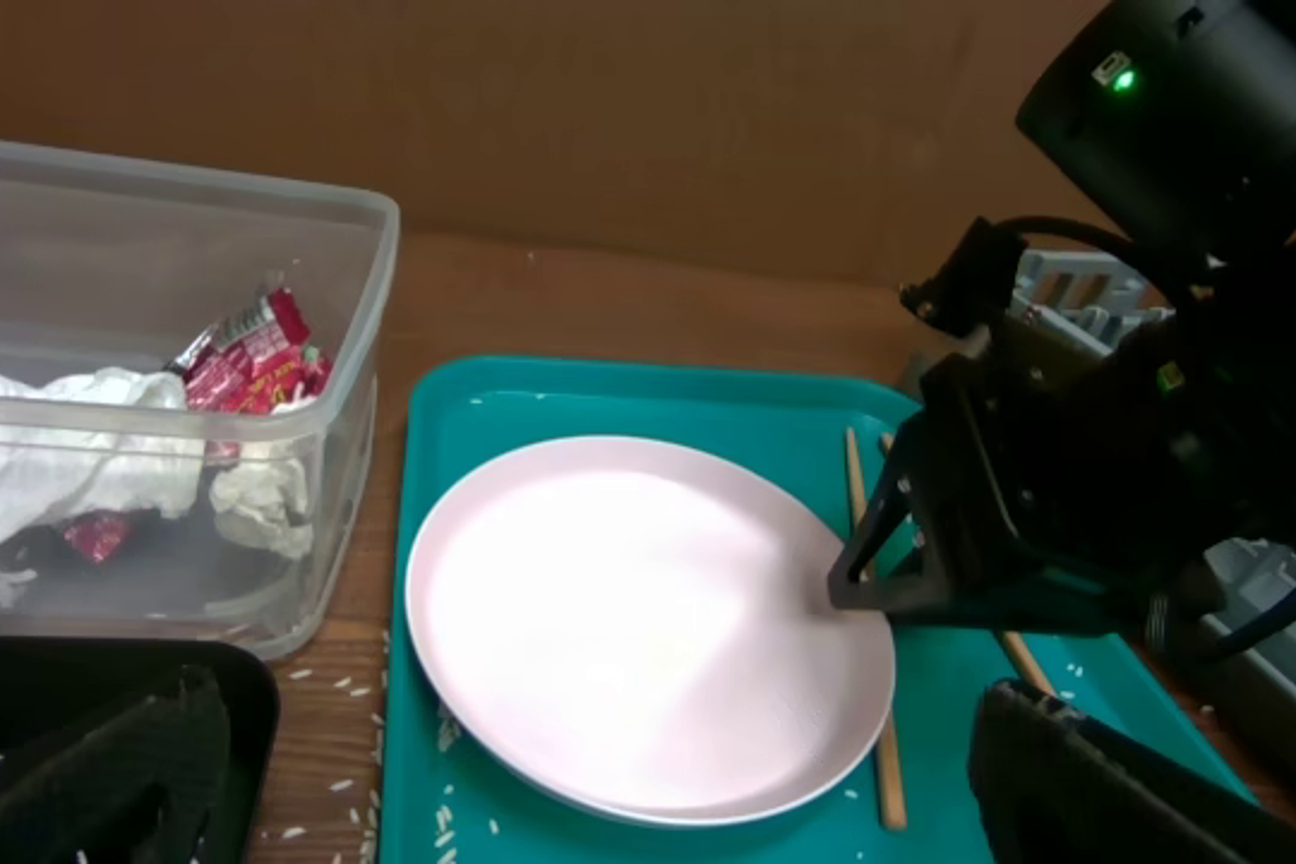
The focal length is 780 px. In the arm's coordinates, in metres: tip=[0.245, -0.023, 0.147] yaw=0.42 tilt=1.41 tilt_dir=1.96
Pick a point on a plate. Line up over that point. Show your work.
Plate: at (649, 625)
Going straight down, the gripper lands: below the picture
Gap right in the picture: about 0.048 m
Gap up in the picture: about 0.150 m
Picture right, in the arm's axes = (cos(yaw), sin(yaw)) = (cos(0.42), sin(0.42)) = (0.913, 0.408)
Picture up, in the arm's axes = (-sin(yaw), cos(yaw)) = (-0.408, 0.913)
Move = gap right * picture right + gap up * picture up = 0.048 * (0.913, 0.408) + 0.150 * (-0.408, 0.913) = (-0.017, 0.157) m
Goal = tip + move = (0.245, -0.023) + (-0.017, 0.157) = (0.228, 0.134) m
Length of the move = sqrt((-0.017)^2 + 0.157^2) = 0.158 m
Lined up to begin with (within 0.02 m)? 0.158 >= 0.02, so no
